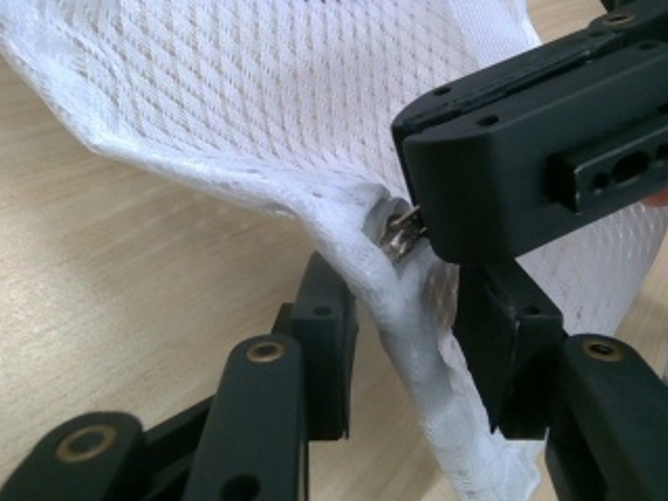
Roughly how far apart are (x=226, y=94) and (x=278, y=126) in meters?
0.018

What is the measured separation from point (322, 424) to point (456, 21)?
0.595 ft

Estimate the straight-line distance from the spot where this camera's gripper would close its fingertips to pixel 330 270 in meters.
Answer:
0.029

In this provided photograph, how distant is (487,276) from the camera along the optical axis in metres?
0.082

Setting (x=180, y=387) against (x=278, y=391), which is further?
(x=180, y=387)

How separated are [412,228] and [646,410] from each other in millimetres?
49

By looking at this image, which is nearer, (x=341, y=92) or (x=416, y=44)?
(x=341, y=92)

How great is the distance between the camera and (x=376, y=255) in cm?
8.3

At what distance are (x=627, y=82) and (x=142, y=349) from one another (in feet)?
0.351

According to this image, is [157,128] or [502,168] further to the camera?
[157,128]

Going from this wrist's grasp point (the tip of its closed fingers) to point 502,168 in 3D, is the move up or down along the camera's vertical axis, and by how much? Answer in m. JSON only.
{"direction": "up", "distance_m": 0.020}

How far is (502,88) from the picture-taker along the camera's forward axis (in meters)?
0.074

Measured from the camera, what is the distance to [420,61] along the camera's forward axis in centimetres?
18.0

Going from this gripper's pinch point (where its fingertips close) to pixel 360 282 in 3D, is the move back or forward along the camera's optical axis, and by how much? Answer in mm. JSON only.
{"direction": "back", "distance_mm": 31}

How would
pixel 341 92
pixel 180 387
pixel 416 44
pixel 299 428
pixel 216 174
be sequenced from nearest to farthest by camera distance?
pixel 299 428
pixel 216 174
pixel 180 387
pixel 341 92
pixel 416 44

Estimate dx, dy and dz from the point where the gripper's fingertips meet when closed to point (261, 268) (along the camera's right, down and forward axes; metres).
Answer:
(-0.037, -0.003, 0.015)

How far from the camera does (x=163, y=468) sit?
6.2cm

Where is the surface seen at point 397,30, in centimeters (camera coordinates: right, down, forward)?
(2.5, -8.5, 17.4)

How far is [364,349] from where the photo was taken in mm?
135

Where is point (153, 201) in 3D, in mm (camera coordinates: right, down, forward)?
(-46, -12, 118)

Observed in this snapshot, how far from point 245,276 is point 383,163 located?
0.067 meters

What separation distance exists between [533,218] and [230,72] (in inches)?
3.90

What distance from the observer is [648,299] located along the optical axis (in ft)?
0.839

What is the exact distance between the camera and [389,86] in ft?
0.556

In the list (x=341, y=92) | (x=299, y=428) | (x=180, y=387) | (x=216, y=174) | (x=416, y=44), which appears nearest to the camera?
(x=299, y=428)

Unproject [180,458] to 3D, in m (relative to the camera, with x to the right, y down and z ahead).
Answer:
(-0.021, 0.029, 0.063)

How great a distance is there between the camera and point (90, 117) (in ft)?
0.319
